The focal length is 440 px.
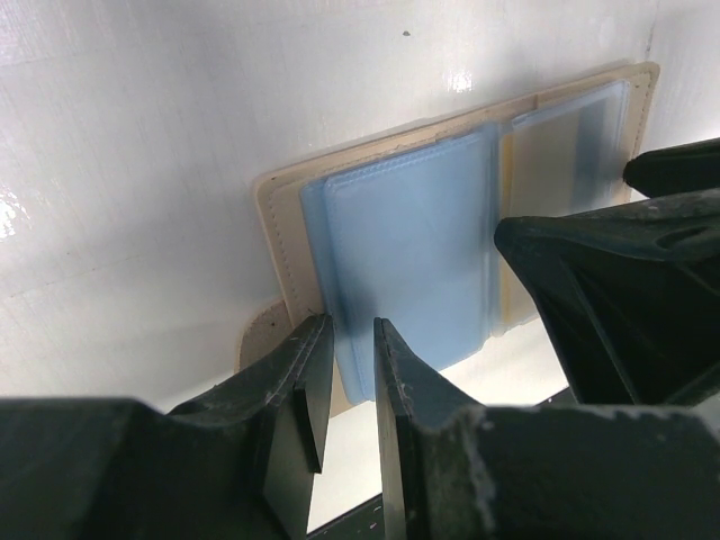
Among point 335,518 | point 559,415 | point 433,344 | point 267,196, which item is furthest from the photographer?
point 335,518

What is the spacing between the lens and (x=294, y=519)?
8.3 cm

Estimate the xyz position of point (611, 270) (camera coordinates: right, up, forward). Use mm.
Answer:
(67, 1, 118)

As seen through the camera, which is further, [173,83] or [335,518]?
[335,518]

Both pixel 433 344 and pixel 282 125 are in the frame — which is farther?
pixel 433 344

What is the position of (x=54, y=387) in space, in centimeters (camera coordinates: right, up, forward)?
(-8.6, -3.2, 12.1)

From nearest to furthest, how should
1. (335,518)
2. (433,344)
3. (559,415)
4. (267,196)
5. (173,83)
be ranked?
(559,415) → (173,83) → (267,196) → (433,344) → (335,518)

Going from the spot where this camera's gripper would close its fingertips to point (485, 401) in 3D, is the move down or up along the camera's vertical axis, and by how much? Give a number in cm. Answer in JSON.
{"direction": "down", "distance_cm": 5.1}

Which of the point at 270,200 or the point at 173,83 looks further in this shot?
the point at 270,200

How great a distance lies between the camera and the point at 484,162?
150 mm

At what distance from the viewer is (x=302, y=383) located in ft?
0.294

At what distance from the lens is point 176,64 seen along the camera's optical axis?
100 mm

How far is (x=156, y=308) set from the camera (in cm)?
12.5

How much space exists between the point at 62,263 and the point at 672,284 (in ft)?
0.486

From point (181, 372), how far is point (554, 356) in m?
0.196

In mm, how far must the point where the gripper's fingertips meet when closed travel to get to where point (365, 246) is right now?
26

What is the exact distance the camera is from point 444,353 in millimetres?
185

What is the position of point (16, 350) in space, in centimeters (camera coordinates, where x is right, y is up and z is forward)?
(-9.0, -2.0, 11.2)

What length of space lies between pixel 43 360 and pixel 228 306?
5.0 centimetres

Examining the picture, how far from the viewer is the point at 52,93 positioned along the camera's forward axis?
92mm

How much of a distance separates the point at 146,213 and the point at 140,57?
0.036m

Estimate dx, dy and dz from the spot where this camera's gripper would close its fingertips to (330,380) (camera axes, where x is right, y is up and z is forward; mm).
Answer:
(-7, -20, 1)

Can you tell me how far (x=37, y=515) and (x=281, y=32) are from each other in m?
0.108

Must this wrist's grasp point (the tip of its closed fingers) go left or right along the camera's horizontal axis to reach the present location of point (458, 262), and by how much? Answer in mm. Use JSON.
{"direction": "right", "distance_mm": 39}

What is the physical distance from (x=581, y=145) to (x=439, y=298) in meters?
0.080

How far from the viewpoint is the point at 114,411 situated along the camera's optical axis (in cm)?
3.3

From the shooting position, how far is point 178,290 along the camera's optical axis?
12.5 centimetres
